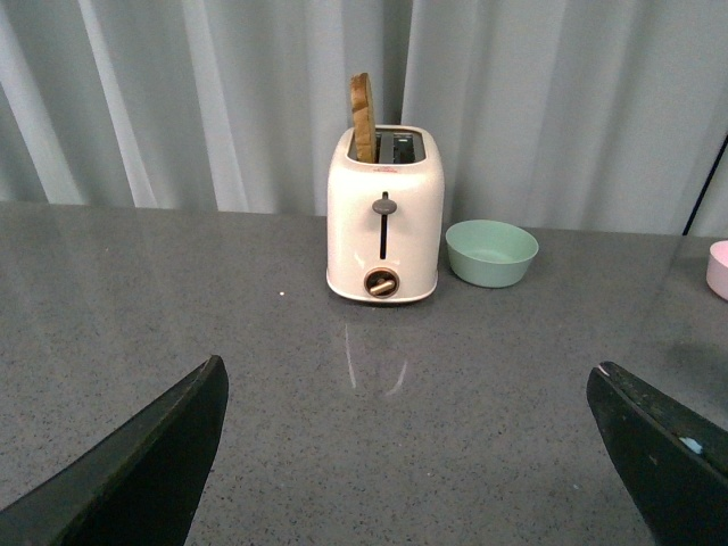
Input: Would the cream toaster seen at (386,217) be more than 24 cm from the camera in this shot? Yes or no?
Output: yes
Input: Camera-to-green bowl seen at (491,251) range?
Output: around 65.2 cm
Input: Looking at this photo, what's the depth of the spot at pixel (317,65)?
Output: around 62.8 cm
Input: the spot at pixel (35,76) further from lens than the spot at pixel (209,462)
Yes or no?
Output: yes
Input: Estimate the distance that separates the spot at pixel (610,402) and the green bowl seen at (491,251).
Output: around 58.0 cm
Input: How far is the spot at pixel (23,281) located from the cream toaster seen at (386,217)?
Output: around 49.1 cm
